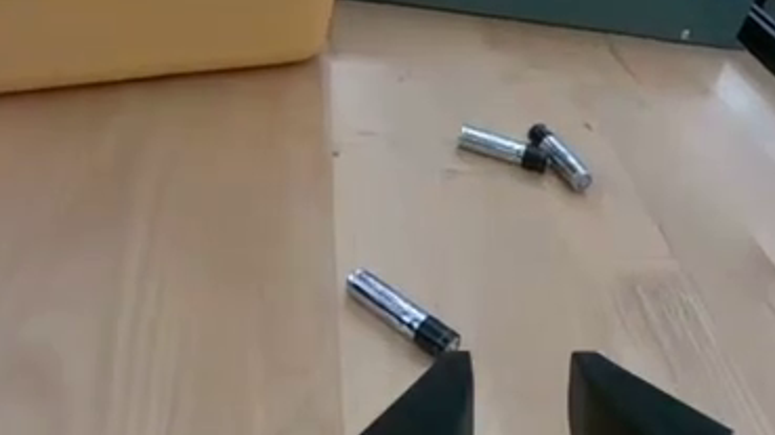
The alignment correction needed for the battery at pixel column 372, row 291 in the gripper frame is 0.038 m left and 0.034 m down.
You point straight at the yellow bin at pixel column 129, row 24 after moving 0.148 m left and 0.049 m up.
